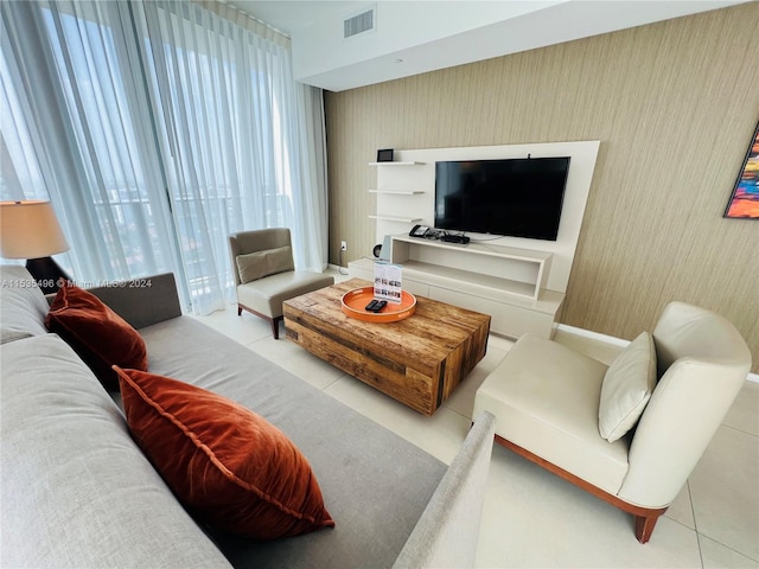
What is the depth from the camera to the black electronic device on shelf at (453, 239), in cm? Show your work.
Edges: (440, 238), (470, 240)
True span parallel to the image plane ≈ 29.7 cm
Span in pixels = sqrt((470 - 440)^2 + (240 - 238)^2) = 30 px
Focal length ≈ 310 px
Distance = focal length * true span / span in pixels = 310 * 29.7 / 30 = 306.9 cm
